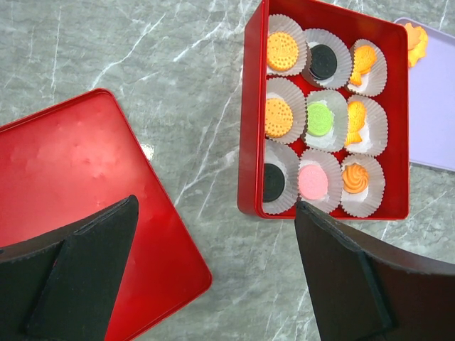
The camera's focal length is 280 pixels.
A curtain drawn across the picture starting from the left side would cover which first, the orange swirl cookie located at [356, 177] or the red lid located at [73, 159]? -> The red lid.
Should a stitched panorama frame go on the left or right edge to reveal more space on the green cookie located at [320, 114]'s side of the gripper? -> Right.
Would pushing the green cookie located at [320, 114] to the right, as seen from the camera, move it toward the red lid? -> No.
